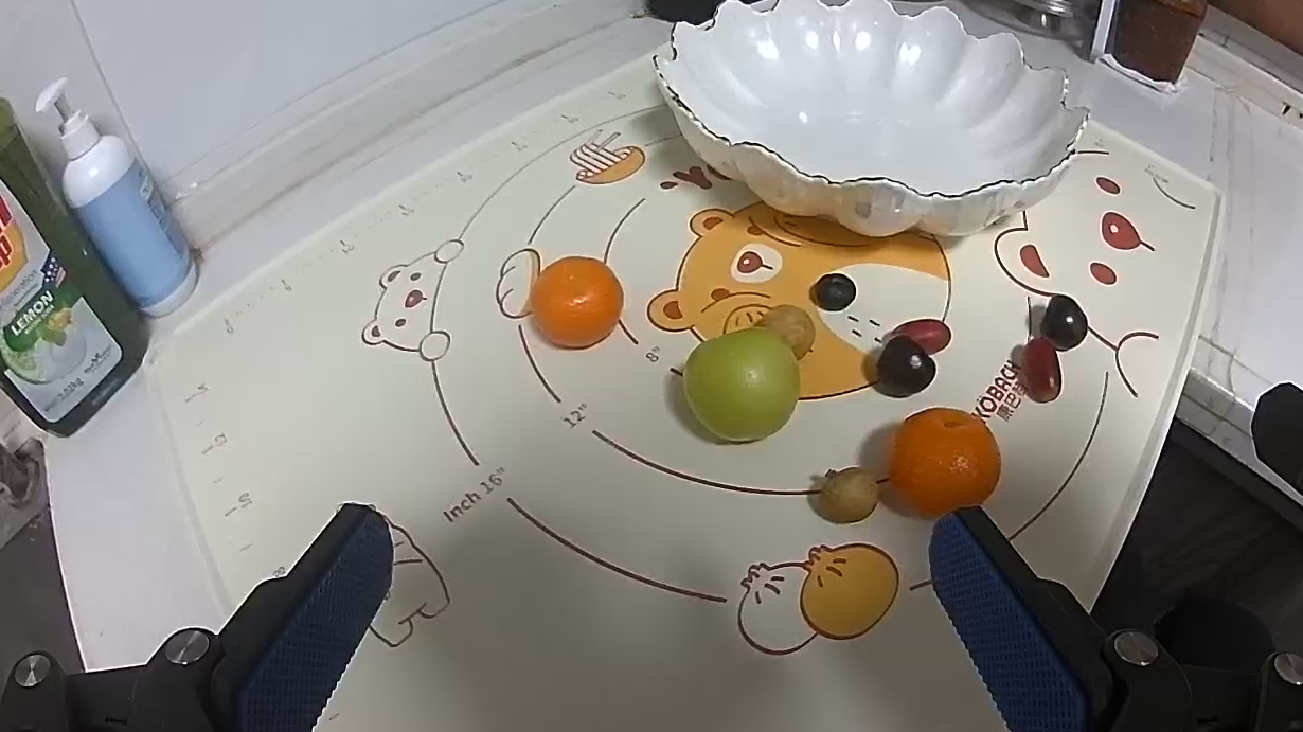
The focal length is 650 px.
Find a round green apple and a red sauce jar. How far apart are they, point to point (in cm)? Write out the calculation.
Round green apple: pixel (742, 376), depth ≈ 25.9 cm
Red sauce jar: pixel (1159, 13), depth ≈ 46.7 cm
Offset in the image plane ≈ 59.2 cm
Depth offset = 46.7 - 25.9 = 20.8 cm
Total distance = √(offset in the image plane² + depth offset²) = √(59.2² + 20.8²) = 62.7 cm
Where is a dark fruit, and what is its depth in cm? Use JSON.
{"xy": [1066, 324], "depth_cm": 28.9}
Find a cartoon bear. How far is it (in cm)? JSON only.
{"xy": [753, 257], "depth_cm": 36.4}
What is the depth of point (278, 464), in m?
0.287
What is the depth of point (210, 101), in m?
0.386
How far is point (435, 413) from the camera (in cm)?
30.5
